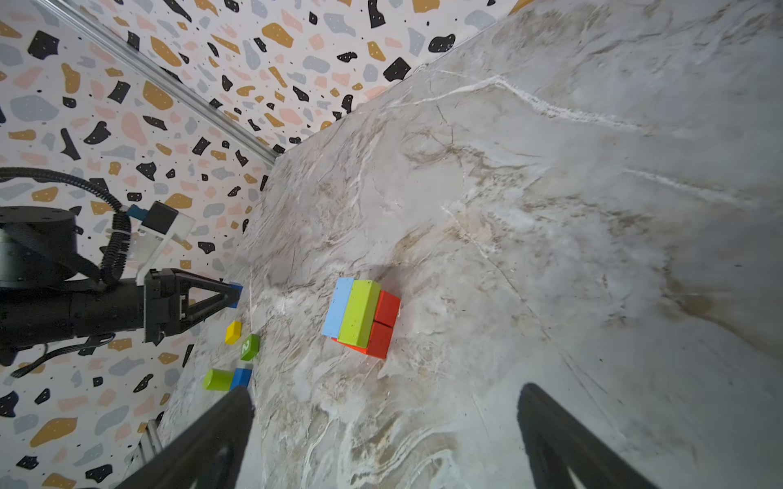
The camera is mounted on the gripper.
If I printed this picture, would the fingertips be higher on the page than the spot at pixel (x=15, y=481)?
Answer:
yes
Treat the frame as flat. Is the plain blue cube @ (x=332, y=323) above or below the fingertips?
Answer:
above
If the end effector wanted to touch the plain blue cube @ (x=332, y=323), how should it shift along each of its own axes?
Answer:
left: 5.3 cm, then down: 11.3 cm, then forward: 16.0 cm
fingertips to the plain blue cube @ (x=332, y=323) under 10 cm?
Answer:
no
